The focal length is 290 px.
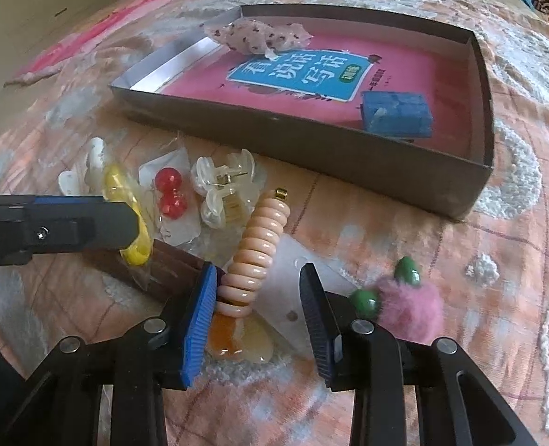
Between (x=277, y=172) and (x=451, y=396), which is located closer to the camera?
(x=451, y=396)

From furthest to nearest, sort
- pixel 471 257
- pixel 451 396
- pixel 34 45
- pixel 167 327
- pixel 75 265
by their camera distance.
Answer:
pixel 34 45 > pixel 75 265 > pixel 471 257 > pixel 167 327 > pixel 451 396

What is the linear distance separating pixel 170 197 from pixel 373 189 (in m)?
0.117

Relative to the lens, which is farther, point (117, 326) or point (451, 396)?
point (117, 326)

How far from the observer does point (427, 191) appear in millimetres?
133

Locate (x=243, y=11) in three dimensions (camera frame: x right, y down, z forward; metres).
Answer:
(-0.038, -0.287, 0.313)

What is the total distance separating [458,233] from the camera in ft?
0.434

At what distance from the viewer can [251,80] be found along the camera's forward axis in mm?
235

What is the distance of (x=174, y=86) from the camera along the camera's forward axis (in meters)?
0.260

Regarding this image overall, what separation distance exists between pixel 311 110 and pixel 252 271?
13.5cm

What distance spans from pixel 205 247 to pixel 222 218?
0.021m

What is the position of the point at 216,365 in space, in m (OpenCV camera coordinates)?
(-0.026, 0.068, 0.122)

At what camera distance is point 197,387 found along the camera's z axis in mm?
116

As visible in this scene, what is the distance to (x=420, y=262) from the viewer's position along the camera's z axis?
131mm

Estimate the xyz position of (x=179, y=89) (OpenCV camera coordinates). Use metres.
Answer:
(-0.094, -0.132, 0.254)

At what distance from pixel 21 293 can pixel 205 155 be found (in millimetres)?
194

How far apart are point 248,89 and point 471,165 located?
0.617 feet

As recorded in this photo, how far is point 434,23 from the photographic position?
21.5cm

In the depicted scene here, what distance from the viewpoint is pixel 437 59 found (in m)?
0.223

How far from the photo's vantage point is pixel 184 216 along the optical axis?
16.5cm

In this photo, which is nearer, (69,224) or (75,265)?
(69,224)

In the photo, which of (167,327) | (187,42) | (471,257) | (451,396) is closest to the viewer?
(451,396)

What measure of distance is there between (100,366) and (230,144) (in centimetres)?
16.0
